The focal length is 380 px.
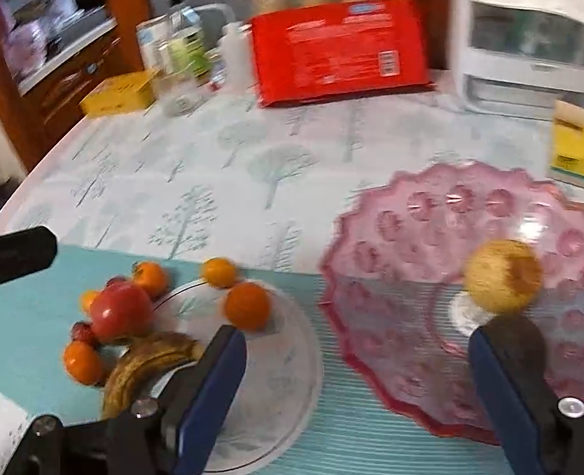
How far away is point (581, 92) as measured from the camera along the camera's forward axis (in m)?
0.422

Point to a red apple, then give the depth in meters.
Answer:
(121, 312), 0.319 meters

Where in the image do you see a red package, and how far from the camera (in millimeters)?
(343, 51), 538 millimeters

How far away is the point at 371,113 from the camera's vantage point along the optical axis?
56.0 centimetres

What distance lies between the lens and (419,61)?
0.547 metres

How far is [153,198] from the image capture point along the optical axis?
504 mm

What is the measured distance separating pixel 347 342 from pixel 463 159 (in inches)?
13.03

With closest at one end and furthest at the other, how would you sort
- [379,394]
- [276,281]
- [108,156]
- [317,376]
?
[379,394]
[317,376]
[276,281]
[108,156]

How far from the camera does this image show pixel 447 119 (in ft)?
1.714

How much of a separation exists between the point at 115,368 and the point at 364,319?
0.748 feet

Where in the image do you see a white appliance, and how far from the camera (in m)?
(535, 39), 0.407 m

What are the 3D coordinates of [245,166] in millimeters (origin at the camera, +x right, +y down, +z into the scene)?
(-66, -97, 514)

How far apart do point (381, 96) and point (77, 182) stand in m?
0.542

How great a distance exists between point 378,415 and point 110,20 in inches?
81.96

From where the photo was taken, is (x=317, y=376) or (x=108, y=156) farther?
(x=108, y=156)

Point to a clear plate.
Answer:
[287, 374]

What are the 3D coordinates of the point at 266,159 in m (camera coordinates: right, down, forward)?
(-0.037, -0.108, 0.517)

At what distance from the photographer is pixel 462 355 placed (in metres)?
0.288

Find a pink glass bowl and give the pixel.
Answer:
[418, 206]

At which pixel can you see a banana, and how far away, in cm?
(139,371), 30.6 cm

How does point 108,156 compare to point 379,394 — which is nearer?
point 379,394

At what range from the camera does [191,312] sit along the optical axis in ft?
1.213

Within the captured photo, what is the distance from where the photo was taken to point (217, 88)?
709mm
